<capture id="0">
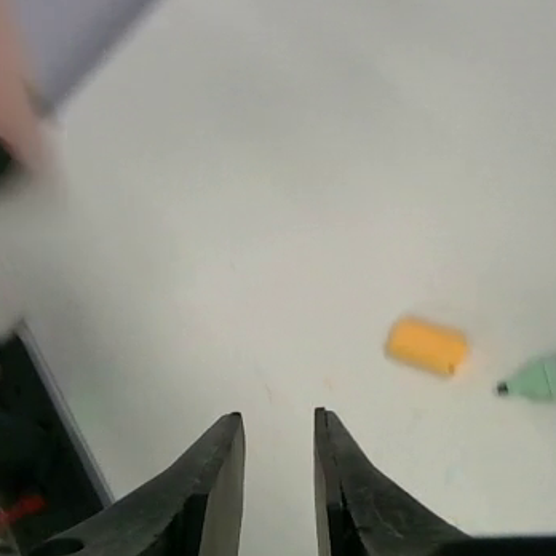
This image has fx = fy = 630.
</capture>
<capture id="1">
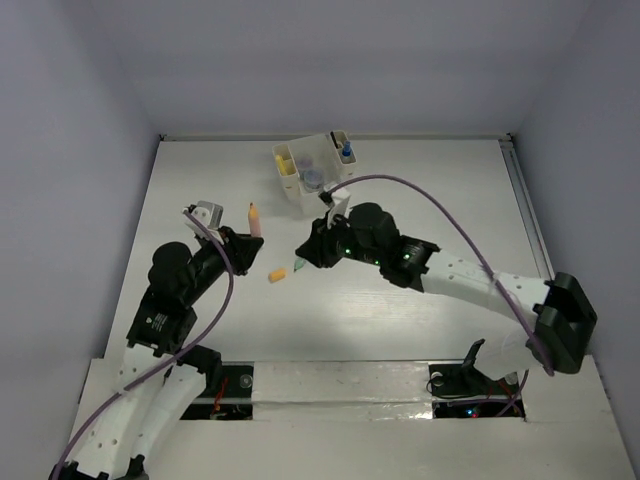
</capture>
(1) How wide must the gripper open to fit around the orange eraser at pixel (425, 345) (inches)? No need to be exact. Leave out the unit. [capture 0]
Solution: 1
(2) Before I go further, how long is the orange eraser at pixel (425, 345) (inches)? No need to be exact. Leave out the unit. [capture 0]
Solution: 2
